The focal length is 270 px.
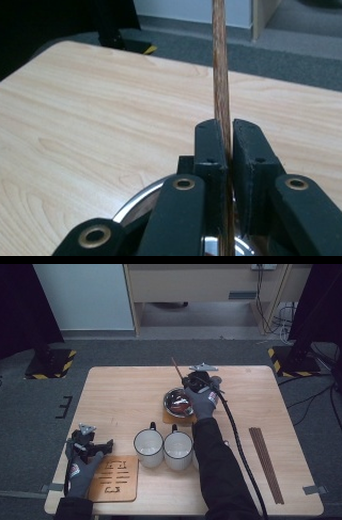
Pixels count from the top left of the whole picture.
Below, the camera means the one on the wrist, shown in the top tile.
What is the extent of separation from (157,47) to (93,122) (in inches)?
52.13

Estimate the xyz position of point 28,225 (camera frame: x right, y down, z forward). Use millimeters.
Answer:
(-125, 87, 253)

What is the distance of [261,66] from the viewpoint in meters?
1.259

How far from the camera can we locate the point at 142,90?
13.81 inches

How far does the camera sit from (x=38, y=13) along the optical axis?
3.989ft

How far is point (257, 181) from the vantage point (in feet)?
0.241

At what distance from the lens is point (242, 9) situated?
133.7 cm

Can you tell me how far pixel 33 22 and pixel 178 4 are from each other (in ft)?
2.496

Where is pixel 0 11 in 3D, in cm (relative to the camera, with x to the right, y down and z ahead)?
(-65.2, -45.2, 110.3)

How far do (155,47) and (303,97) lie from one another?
1.380m

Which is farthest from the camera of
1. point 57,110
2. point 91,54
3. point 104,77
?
point 91,54

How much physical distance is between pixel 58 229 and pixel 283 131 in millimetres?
228

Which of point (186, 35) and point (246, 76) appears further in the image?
point (186, 35)

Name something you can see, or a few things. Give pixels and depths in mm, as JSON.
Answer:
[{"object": "brown wooden chopstick", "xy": [222, 70], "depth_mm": 122}]

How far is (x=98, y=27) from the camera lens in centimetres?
135.3

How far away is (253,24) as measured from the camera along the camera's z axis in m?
1.361

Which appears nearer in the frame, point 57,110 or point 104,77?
point 57,110

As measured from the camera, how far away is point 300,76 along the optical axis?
3.783 feet
